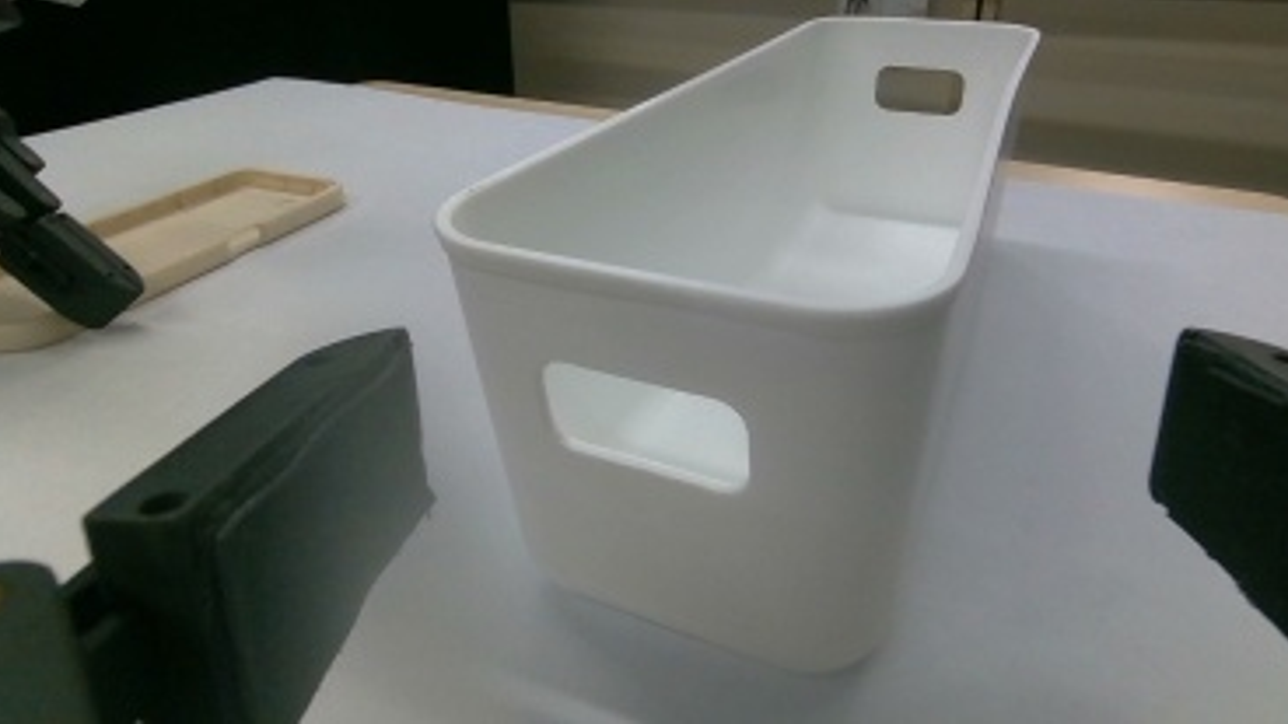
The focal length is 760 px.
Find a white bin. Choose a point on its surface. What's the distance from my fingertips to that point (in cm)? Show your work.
Where the fingertips would meet: pixel (776, 347), depth ≈ 11.2 cm
White bin: pixel (747, 393), depth ≈ 12.4 cm
Forward = object depth - fingertip depth = 12.4 - 11.2 = 1.2 cm
Right of the fingertips ≈ -0.4 cm
Down from the fingertips ≈ 0.8 cm
Straight-line distance = √(forward² + right² + down²) = √(1.2² + (-0.4)² + 0.8²) = 1.5 cm
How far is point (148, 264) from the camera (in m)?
0.346
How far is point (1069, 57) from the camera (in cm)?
137.5
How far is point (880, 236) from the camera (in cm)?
36.5
